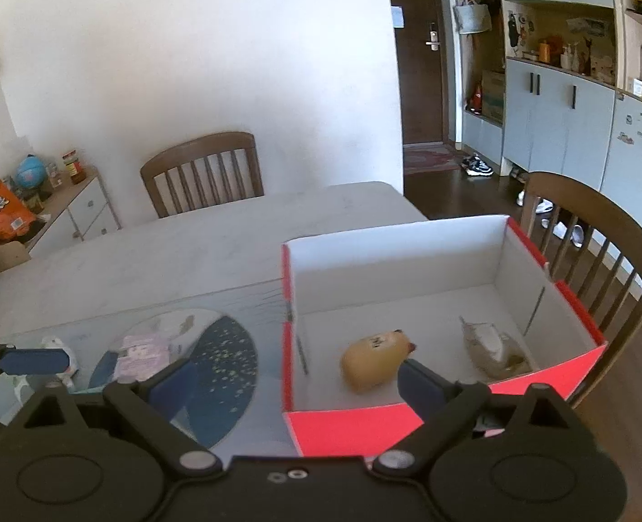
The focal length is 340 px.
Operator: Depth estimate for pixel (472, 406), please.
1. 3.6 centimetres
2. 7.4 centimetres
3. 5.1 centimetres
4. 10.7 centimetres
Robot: 2. 7.4 centimetres
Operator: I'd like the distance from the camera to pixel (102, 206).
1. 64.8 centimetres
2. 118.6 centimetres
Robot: 2. 118.6 centimetres
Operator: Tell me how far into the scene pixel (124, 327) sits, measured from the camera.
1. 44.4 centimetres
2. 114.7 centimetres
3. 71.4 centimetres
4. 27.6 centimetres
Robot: 1. 44.4 centimetres
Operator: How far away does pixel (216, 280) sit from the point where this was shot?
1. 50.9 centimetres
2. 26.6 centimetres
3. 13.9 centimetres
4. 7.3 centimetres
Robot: 1. 50.9 centimetres
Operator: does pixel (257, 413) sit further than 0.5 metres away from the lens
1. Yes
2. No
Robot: 2. No
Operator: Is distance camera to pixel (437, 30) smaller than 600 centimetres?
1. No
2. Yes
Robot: 2. Yes
